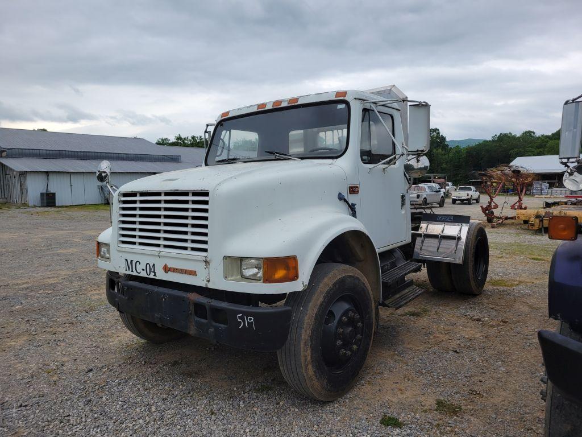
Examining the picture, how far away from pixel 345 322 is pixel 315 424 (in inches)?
30.5

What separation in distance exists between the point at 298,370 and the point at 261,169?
1605 mm

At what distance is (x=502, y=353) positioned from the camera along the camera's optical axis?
13.8 feet

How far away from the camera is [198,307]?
3078 mm

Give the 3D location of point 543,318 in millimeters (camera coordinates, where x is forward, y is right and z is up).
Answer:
(5195, 3105, -1236)

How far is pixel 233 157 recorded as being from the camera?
450 centimetres

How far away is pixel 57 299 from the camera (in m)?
6.28

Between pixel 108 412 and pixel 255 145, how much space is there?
2744mm

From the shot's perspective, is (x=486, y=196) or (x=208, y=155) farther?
(x=486, y=196)

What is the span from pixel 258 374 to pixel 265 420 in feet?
2.47

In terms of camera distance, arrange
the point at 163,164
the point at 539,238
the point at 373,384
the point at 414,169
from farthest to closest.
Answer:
the point at 163,164, the point at 539,238, the point at 414,169, the point at 373,384

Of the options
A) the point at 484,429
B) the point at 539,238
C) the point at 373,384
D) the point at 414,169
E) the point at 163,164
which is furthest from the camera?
the point at 163,164

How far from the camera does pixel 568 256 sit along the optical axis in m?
2.33

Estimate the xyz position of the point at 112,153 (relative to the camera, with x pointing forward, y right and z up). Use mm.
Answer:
(36469, -15454, 5626)

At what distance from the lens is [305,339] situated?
9.87 feet

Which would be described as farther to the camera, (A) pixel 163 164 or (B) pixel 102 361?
(A) pixel 163 164

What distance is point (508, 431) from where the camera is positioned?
2916 mm

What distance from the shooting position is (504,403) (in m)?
3.27

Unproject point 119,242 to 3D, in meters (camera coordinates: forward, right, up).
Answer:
(3.61, -1.46, -0.20)

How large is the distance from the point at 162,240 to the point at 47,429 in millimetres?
1553

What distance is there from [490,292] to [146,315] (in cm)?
531

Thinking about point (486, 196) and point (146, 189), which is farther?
point (486, 196)

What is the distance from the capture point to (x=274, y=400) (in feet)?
11.0
